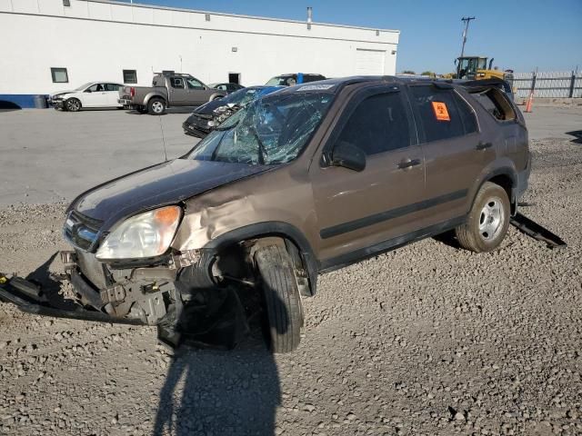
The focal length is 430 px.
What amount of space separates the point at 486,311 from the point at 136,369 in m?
2.60

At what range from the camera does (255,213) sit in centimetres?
272

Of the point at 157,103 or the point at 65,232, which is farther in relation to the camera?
the point at 157,103

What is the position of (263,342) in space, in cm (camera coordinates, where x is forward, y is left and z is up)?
(306, 20, -88)

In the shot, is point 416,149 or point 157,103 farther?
point 157,103

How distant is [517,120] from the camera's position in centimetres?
456

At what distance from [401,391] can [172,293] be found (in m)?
1.48

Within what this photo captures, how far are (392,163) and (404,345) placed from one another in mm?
1354

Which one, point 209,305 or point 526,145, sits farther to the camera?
point 526,145

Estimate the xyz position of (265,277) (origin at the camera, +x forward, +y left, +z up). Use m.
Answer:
(2.75, 0.16, -0.38)

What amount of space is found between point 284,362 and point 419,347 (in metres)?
0.93

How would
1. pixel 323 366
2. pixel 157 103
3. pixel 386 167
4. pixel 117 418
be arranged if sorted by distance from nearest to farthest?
pixel 117 418
pixel 323 366
pixel 386 167
pixel 157 103

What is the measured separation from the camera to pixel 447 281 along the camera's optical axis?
12.8ft

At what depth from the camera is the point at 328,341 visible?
306 cm

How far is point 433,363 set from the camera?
2777 millimetres

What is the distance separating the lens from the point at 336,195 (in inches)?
121

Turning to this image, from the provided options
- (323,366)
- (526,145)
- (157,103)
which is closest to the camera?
(323,366)

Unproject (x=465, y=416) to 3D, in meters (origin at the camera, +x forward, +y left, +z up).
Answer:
(2.33, -0.94, -1.07)

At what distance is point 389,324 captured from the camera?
325cm

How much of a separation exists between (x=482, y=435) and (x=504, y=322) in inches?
48.5

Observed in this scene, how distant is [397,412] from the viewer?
93.4 inches

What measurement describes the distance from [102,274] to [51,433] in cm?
89

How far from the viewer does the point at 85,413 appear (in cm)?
240
